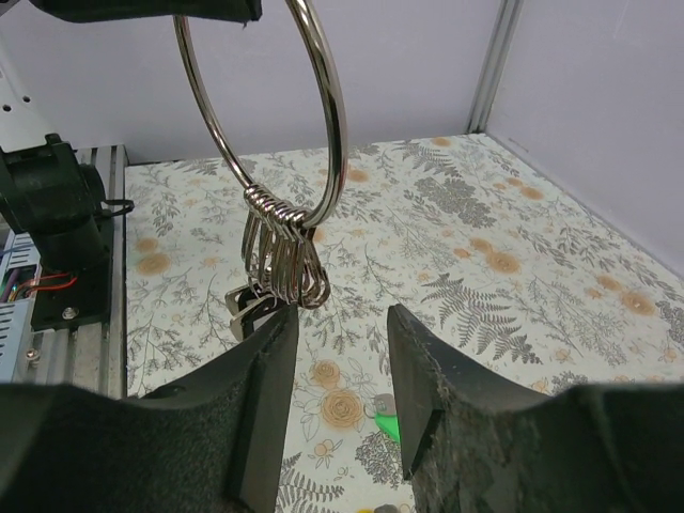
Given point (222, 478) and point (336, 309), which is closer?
point (222, 478)

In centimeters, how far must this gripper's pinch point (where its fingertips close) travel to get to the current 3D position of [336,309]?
32.7

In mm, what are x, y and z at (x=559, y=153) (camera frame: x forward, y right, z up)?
(762, 392, 198)

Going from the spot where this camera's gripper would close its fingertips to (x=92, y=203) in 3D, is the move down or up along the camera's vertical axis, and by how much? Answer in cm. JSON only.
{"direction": "up", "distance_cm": 7.7}

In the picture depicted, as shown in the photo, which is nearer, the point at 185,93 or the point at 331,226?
the point at 331,226

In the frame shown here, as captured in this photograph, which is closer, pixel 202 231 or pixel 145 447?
pixel 145 447

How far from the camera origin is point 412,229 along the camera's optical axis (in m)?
0.60

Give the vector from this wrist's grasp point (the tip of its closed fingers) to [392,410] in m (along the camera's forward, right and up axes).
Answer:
(0.232, 0.044, -0.118)

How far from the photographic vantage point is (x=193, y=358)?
1.343 feet

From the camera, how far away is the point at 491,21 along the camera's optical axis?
804 mm

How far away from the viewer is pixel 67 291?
447 mm

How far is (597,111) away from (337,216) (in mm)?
466

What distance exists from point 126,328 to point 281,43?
1.722ft

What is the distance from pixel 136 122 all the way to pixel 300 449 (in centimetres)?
61.2

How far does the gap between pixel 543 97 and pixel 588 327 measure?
19.05 inches

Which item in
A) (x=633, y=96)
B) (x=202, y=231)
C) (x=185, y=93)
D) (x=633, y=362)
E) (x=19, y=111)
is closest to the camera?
(x=19, y=111)

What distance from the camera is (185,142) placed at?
749mm

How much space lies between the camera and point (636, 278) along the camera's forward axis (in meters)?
0.57

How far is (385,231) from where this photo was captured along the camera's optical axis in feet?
1.95

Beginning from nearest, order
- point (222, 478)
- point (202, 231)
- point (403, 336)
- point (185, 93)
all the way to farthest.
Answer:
point (222, 478) → point (403, 336) → point (202, 231) → point (185, 93)

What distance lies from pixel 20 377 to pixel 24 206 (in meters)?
0.16

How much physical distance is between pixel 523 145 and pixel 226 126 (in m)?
0.58

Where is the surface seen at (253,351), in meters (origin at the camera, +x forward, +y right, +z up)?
(0.099, -0.022, -0.021)

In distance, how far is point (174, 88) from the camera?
686 mm

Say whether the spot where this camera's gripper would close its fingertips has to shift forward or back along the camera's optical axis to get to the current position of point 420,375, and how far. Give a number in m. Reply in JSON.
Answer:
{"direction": "back", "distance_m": 0.061}

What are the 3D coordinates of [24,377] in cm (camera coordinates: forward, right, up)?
(37.7, -29.4, -10.6)

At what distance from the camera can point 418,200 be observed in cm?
66.4
